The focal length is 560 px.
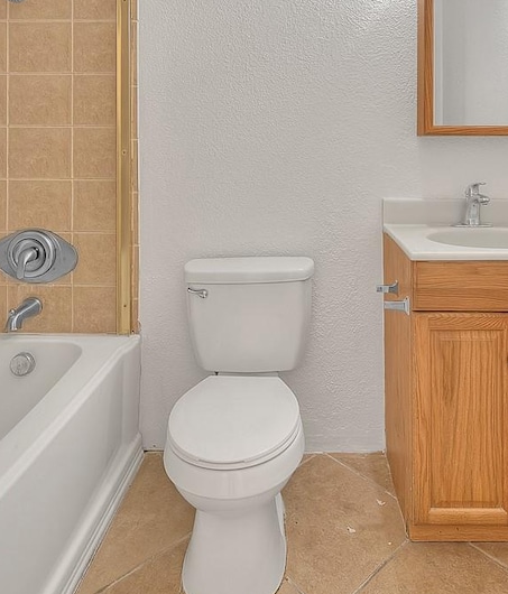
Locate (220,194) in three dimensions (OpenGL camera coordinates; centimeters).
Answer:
(-12, 37, -203)

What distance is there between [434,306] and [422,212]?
601 millimetres

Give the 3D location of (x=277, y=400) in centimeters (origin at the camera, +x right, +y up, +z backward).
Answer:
(7, -29, -158)

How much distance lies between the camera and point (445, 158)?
1.97 metres

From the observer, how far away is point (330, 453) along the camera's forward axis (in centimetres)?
213

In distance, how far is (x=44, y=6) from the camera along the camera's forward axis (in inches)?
76.0

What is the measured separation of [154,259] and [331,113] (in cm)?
83

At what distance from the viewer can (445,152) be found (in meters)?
1.97

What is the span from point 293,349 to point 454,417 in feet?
1.85

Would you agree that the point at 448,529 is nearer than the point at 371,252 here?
Yes

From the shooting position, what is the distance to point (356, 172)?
199 centimetres

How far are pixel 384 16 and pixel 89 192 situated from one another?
1.22 metres

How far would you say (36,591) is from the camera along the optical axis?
1311mm

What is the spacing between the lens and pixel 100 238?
2.04 m

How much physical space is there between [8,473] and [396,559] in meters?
1.03

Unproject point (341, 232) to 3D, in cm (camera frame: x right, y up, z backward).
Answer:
(32, 24, -202)

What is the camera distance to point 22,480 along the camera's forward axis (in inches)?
47.4

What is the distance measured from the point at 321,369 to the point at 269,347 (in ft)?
1.07

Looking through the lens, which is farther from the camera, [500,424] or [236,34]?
[236,34]

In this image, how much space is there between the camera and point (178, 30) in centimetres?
197
